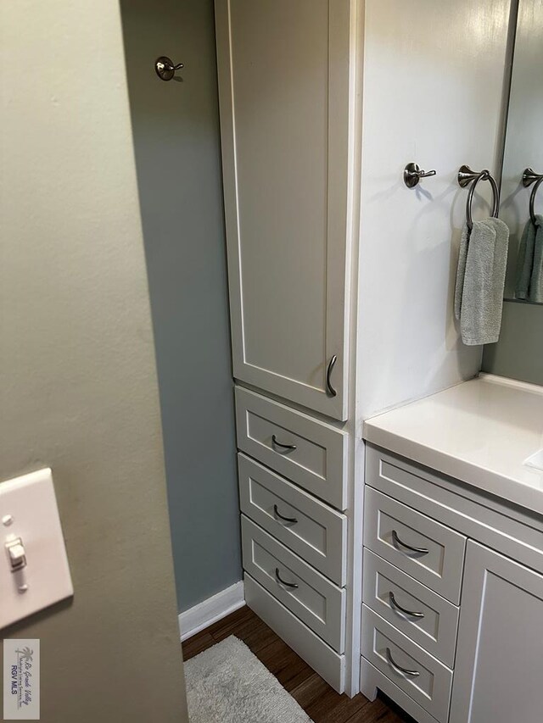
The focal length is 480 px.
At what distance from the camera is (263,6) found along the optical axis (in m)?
1.18

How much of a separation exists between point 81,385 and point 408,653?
4.17 feet

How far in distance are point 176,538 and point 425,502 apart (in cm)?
88

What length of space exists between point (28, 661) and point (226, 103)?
4.46 ft

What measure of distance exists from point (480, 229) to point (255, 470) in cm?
100

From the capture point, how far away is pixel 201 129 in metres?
1.40

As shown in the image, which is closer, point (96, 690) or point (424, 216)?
point (96, 690)

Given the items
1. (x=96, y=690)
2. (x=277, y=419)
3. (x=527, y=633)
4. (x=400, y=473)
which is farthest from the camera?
(x=277, y=419)

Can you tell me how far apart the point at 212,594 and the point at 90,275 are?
1659 mm

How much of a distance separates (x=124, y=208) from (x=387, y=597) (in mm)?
1273

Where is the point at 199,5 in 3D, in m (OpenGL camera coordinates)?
(-0.19, 0.96, -1.31)

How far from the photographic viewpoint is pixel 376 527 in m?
1.30

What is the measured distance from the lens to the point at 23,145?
1.19 feet

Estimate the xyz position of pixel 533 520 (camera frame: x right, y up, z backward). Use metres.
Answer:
(0.51, -0.31, -0.94)

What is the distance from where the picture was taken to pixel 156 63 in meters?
1.28

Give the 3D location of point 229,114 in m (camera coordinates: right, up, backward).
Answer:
(-0.12, 0.69, -1.36)

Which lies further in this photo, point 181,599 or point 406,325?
point 181,599

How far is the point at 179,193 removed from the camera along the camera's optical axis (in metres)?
1.40

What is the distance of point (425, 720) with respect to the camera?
1.30 m

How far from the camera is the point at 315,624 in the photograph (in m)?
1.52

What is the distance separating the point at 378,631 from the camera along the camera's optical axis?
1375 millimetres

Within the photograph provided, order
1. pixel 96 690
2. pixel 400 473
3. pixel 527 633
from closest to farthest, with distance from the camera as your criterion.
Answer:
1. pixel 96 690
2. pixel 527 633
3. pixel 400 473
